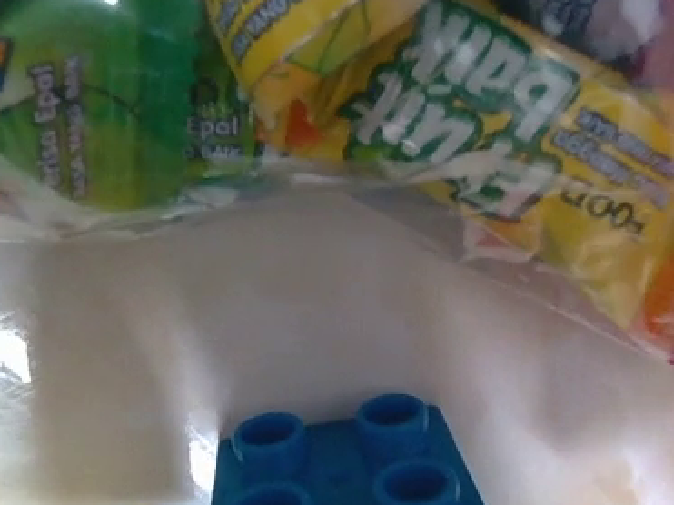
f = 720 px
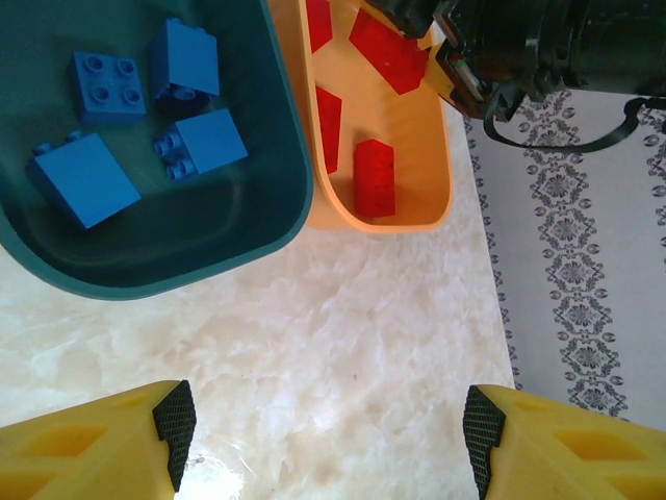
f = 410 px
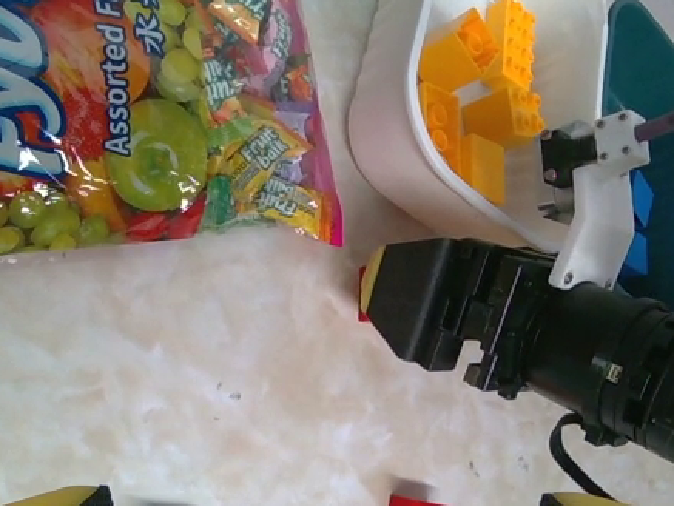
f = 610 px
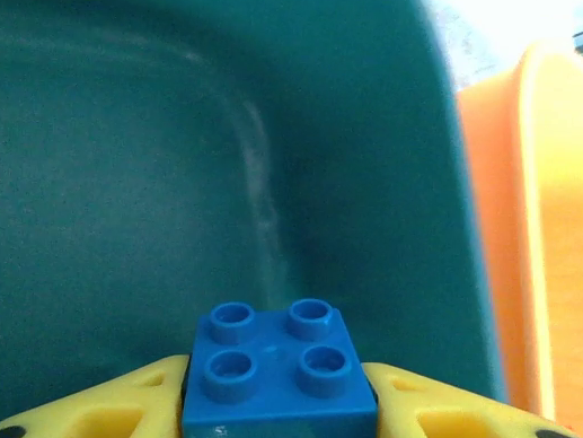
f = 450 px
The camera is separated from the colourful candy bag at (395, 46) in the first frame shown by 61 mm.
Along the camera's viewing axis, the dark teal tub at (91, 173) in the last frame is 112 mm out.
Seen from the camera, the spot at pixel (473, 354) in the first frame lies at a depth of 100 mm.
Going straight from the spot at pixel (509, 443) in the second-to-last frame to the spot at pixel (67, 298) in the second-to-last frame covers 300 mm.
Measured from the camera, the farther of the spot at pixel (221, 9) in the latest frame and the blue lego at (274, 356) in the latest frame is the spot at pixel (221, 9) in the latest frame.
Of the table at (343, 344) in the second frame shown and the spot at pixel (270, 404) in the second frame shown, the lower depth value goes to the spot at pixel (270, 404) in the second frame shown.
